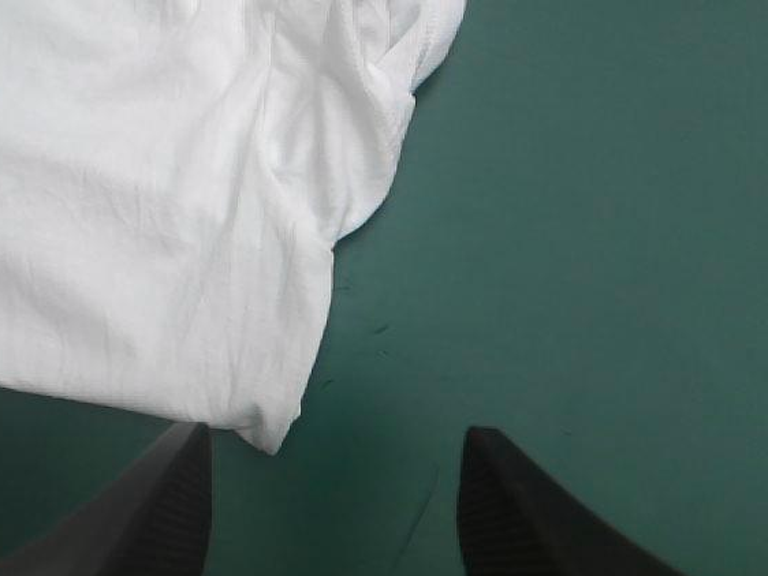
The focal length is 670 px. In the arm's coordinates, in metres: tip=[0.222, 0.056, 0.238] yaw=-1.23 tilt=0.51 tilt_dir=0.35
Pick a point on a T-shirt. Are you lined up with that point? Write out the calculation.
T-shirt: at (131, 180)
Where the gripper would land: (332, 428)
Error right in the image ≈ -0.085 m
Error up in the image ≈ 0.100 m
Image right, in the arm's axes = (cos(yaw), sin(yaw)) = (cos(-1.23), sin(-1.23)) = (0.334, -0.942)
Image up, in the arm's axes = (-sin(yaw), cos(yaw)) = (0.942, 0.334)
Move = error right × image right + error up × image up = -0.085 × (0.334, -0.942) + 0.100 × (0.942, 0.334) = (0.066, 0.113) m
New position = tip + move = (0.222, 0.056) + (0.066, 0.113) = (0.288, 0.169) m
Length of the move = √(0.066² + 0.113²) = 0.131 m
Lined up (within 0.02 m)? 0.131 ≥ 0.02, so no
